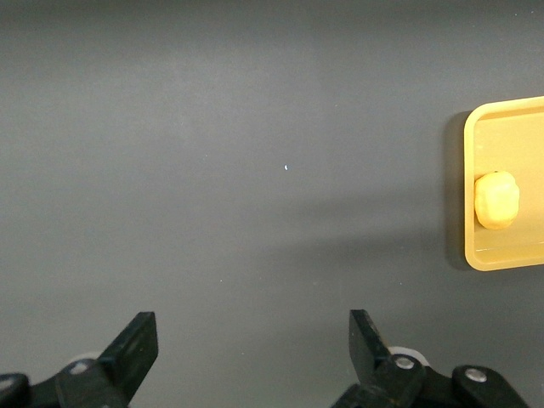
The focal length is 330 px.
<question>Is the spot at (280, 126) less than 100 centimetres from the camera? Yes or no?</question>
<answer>Yes.</answer>
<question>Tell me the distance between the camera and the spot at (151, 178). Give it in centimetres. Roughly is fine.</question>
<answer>52 centimetres.</answer>
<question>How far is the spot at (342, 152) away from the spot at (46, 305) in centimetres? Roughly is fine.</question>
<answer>57 centimetres.</answer>
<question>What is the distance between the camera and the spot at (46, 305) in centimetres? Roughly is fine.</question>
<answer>57 centimetres.</answer>
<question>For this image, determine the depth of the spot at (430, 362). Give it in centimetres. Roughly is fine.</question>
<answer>59 centimetres.</answer>
